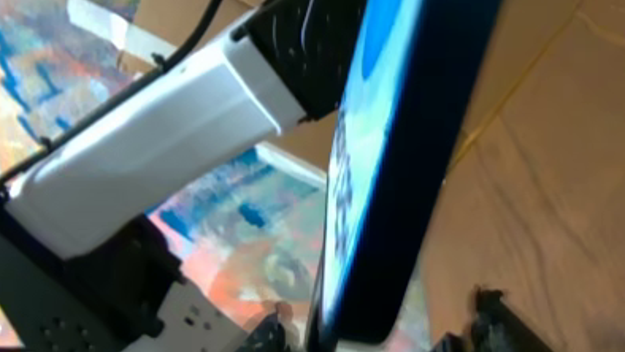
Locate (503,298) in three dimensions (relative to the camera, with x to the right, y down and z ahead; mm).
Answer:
(224, 144, 589)

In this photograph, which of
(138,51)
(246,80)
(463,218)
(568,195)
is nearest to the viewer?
(246,80)

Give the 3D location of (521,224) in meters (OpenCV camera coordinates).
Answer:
(0.263, 0.061, 0.628)

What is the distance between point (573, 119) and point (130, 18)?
701mm

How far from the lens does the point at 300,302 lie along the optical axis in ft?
3.664

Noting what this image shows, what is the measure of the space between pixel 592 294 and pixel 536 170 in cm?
22.8

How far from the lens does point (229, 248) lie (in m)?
1.068

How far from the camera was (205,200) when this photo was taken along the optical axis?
102.4 cm

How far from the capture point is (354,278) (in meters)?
0.055

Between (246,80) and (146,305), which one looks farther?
(146,305)

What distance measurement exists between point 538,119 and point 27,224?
639mm

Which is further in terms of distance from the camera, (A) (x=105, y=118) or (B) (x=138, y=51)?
(B) (x=138, y=51)

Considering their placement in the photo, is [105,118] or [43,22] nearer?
[105,118]

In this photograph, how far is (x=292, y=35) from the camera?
231 millimetres

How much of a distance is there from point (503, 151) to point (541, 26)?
0.221 m

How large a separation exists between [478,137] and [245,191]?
447mm

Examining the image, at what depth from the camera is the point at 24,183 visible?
303mm

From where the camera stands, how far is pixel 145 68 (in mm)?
900

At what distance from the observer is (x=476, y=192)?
785 millimetres

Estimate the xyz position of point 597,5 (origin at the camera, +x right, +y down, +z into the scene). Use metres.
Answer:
(0.421, -0.252, 0.710)

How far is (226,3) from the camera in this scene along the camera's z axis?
826 millimetres

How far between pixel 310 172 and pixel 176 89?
711 millimetres

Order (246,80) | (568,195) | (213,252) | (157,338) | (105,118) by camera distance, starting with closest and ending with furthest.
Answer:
(246,80), (105,118), (157,338), (568,195), (213,252)
